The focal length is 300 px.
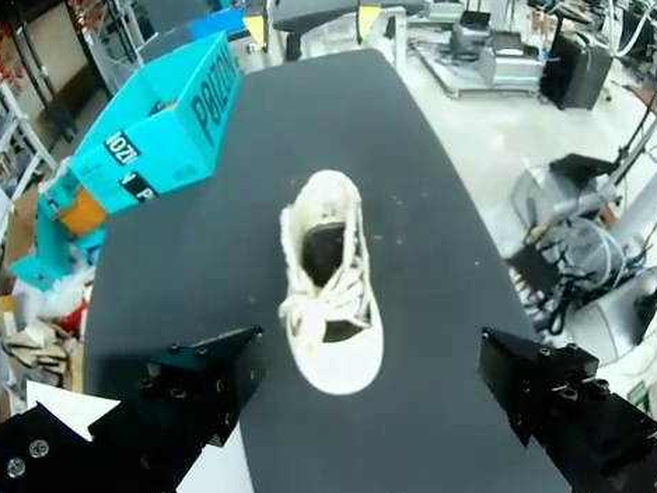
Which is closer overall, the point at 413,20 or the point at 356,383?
the point at 356,383

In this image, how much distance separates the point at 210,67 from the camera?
1.634 ft

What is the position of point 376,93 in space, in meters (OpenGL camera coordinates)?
(0.090, 0.319, -0.553)

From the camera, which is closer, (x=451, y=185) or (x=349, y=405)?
(x=349, y=405)

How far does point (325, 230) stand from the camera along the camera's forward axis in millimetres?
300

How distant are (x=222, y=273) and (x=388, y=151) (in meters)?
0.315

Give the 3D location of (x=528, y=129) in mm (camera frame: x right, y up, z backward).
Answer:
(1243, 745, -1455)

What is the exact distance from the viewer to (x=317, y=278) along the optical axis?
0.288m

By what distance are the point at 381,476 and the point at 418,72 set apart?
94.70 inches

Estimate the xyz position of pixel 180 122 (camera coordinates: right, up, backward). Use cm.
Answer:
(-23.7, 18.5, -39.0)

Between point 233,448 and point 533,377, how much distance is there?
33.0 cm

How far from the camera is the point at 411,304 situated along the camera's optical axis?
325 millimetres

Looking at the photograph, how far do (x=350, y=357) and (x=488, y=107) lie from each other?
198.3cm

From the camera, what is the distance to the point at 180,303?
381mm

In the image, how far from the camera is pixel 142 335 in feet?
1.197

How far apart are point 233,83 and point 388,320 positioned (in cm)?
65.7

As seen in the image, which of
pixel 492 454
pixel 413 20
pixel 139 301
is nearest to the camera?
pixel 492 454

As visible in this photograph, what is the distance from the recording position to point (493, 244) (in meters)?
0.342

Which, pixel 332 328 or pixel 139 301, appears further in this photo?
pixel 139 301

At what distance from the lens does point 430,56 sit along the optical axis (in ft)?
6.215

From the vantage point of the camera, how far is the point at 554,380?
2.26 inches

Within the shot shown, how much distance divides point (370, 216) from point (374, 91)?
32.9 centimetres

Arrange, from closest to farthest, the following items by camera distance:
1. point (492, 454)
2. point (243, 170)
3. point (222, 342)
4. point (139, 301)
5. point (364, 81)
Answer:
1. point (222, 342)
2. point (492, 454)
3. point (139, 301)
4. point (243, 170)
5. point (364, 81)
